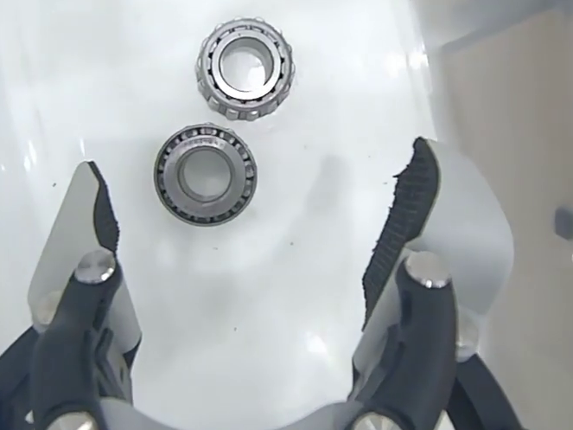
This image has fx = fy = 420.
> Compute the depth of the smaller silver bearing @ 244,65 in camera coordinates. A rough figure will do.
About 0.16 m
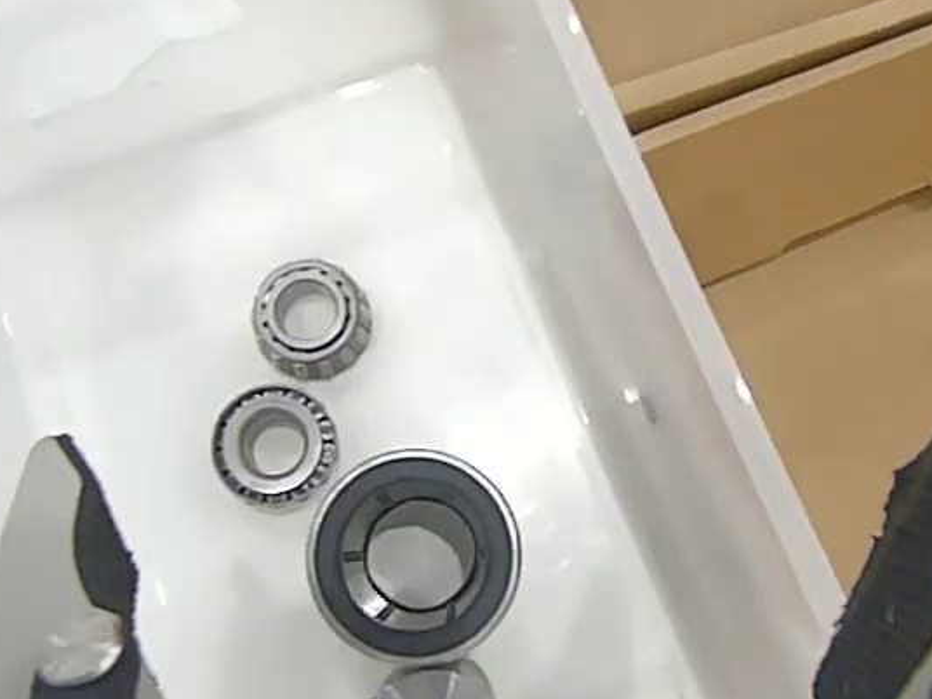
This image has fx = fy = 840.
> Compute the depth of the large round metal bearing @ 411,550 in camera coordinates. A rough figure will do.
About 0.21 m
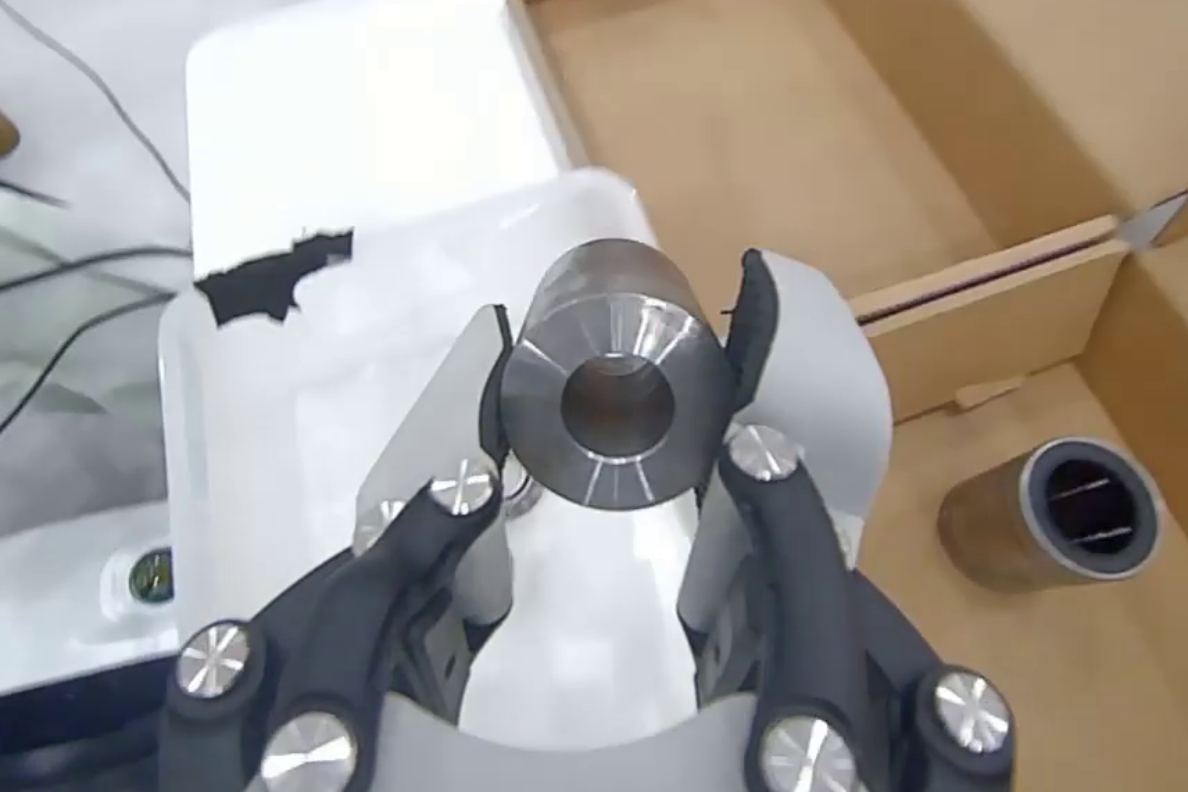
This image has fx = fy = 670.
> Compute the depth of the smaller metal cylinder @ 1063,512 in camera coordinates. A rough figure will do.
About 0.24 m
